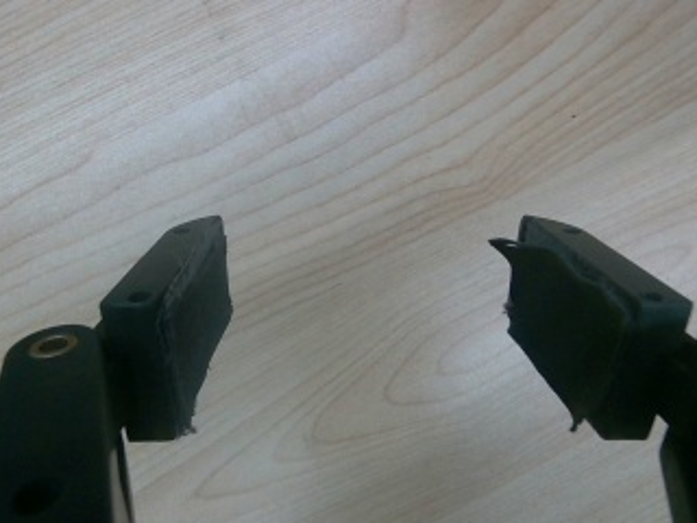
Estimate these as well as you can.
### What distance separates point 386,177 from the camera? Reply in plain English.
I'd estimate 17.8cm.

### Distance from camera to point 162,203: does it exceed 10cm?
Yep.

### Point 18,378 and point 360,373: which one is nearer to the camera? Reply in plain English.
Point 18,378 is closer.

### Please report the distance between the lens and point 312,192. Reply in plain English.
Roughly 17.7cm.

